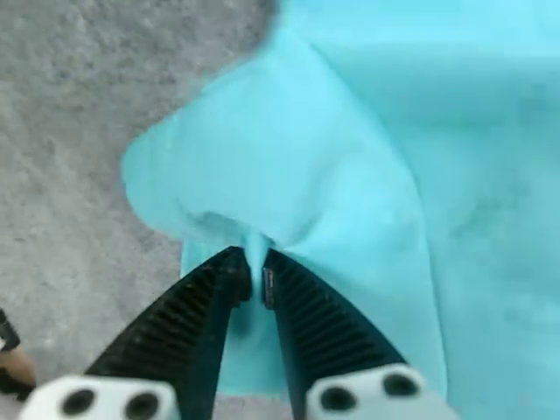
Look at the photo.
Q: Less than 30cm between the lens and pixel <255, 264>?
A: yes
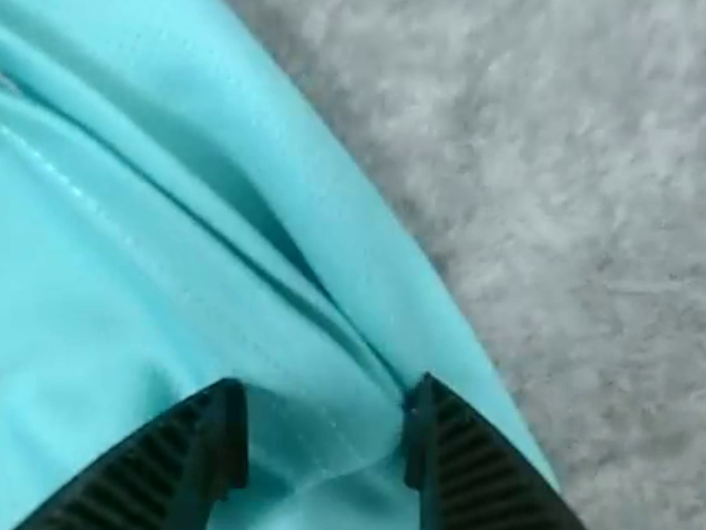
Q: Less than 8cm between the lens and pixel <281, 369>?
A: no
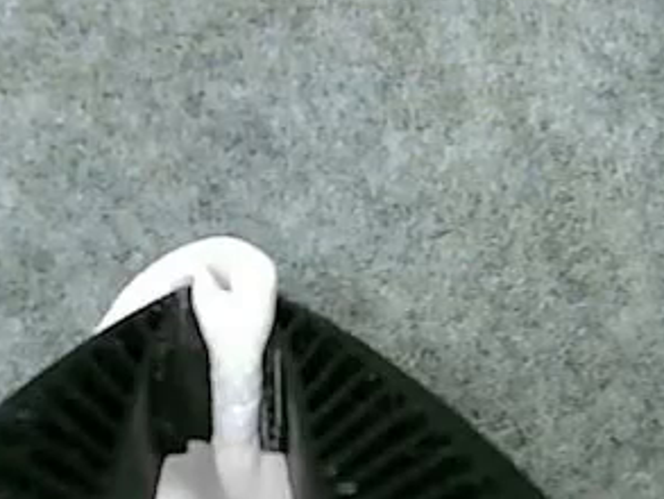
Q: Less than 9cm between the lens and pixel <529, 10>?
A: no
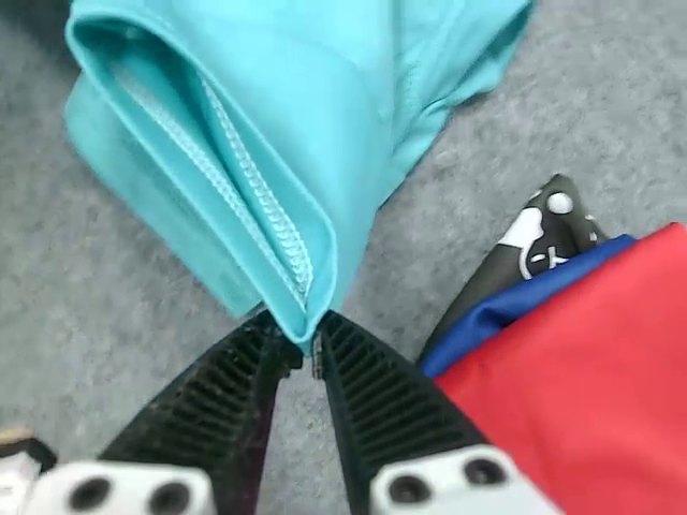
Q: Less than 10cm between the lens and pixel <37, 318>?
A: no
